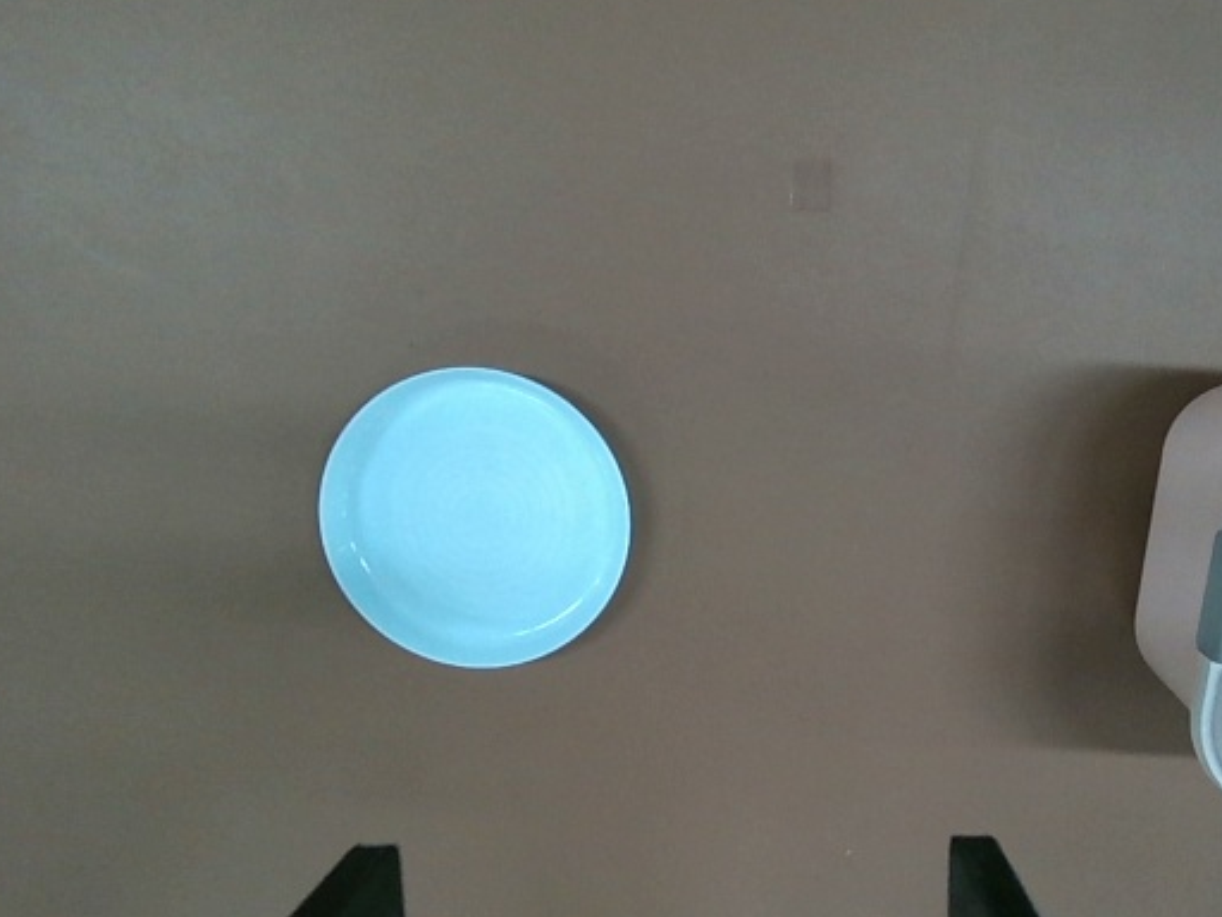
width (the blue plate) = 186 mm
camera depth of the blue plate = 568 mm
